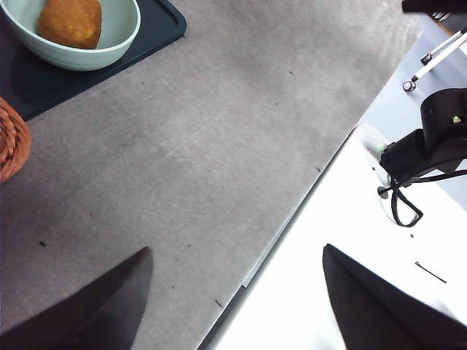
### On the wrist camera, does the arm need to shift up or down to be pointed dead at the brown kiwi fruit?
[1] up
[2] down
1

